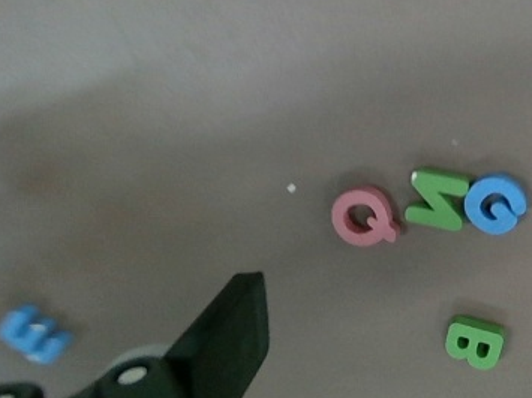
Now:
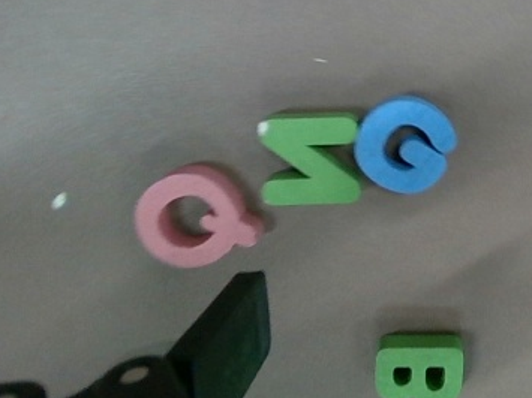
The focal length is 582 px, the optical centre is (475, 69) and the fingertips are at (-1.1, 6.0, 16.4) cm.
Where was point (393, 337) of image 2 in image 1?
[462, 317]
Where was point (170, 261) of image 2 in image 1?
[345, 239]
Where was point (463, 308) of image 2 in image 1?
[509, 311]
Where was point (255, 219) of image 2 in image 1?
[397, 226]
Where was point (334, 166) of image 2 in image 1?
[450, 207]
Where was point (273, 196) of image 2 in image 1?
[410, 216]
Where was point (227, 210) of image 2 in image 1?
[382, 217]
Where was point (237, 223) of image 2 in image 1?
[387, 226]
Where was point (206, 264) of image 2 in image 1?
[364, 245]
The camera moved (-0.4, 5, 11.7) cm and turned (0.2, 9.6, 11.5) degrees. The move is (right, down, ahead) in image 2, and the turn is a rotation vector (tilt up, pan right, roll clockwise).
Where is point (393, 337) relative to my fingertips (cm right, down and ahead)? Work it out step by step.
Match in image 1: (462, 317)
Lens distortion: small
Corrected for the turn = (462, 317) rotated by (-0.2, -9.6, -11.5) degrees = (415, 329)
Shift in x = 415 - 393 = 22 px
Pixels from centre = 415 - 475 = -60 px
Depth = (focal length * move right - pixels from centre * move ahead) / shift = (582 * (-0.4) - (-60) * 11.7) / 22 = (-232.8 - (-702)) / 22 = 469.2 / 22 = 21.3 cm
Right of the camera = (x - centre x) * depth / focal length = (393 - 475) * 21.3 / 582 = -3.0 cm
Down from the camera = (y - centre y) * depth / focal length = (337 - 69) * 21.3 / 582 = 9.8 cm
Offset = (right, down, depth) - fingertips = (-3.0, 9.8, 21.3) - (-1.1, 6.0, 16.4) = (-1.9, 3.8, 4.9) cm
Between the fingers? no
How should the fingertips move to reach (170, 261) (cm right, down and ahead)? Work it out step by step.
Match in image 1: (345, 239)
Lens distortion: small
Corrected for the turn = (345, 239) rotated by (-0.2, -9.6, -11.5) degrees = (278, 283)
Shift in x = 278 - 170 = 108 px
Pixels from centre = 278 - 475 = -197 px
Depth = (focal length * move right - pixels from centre * move ahead) / shift = (582 * (-0.4) - (-197) * 11.7) / 108 = (-232.8 - (-2304.9)) / 108 = 2072.1 / 108 = 19.2 cm
Right of the camera: about -10.2 cm
Down from the camera: about 6.4 cm
Offset = (right, down, depth) - fingertips = (-10.2, 6.4, 19.2) - (-1.1, 6.0, 16.4) = (-9.1, 0.4, 2.8) cm
Between the fingers? no
